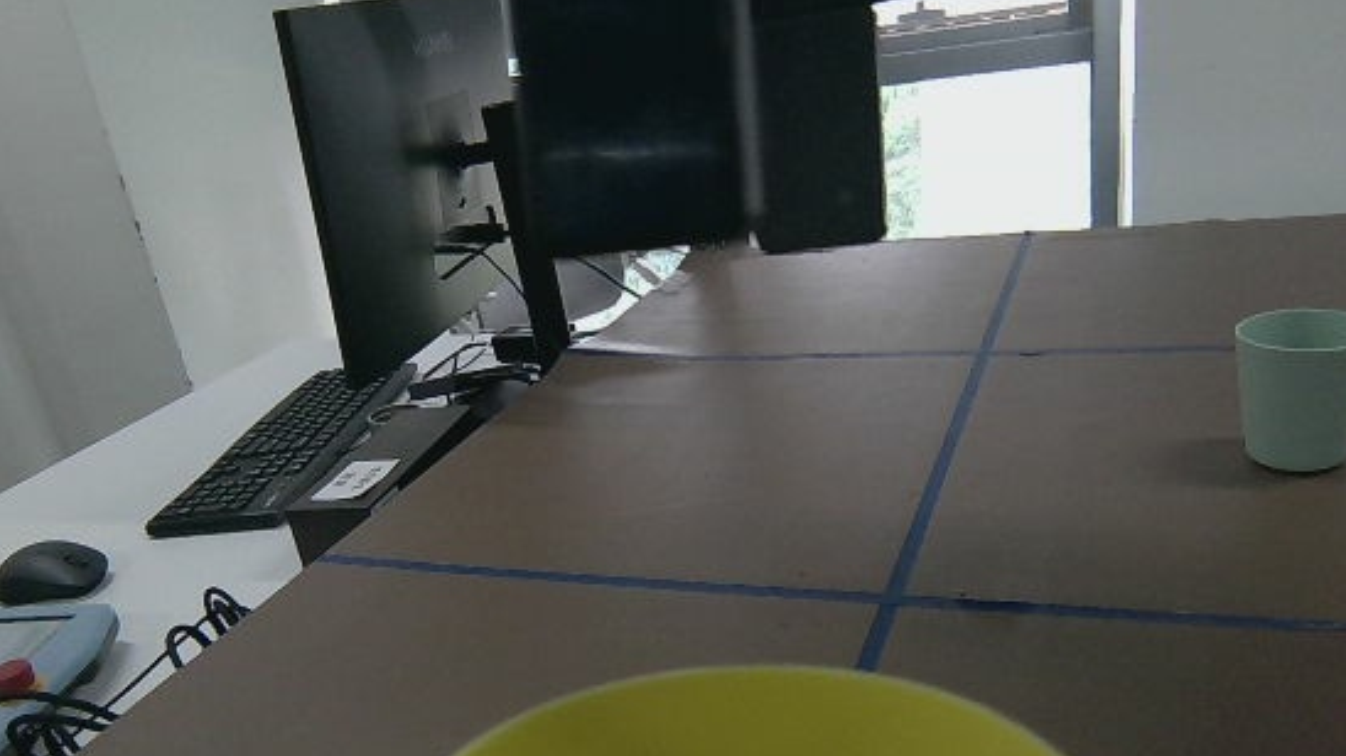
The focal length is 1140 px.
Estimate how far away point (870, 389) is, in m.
0.928
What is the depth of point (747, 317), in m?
1.146
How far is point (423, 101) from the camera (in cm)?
112.1
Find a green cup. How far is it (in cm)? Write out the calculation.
Location: (1307, 362)
Edges: (1309, 310), (1309, 470)
Span in the image = 470 - 310 = 160 px
True span ~ 10.1 cm
Distance from the camera = focal length * true span / span in the image = 1140 * 10.1 / 160 = 72.0 cm
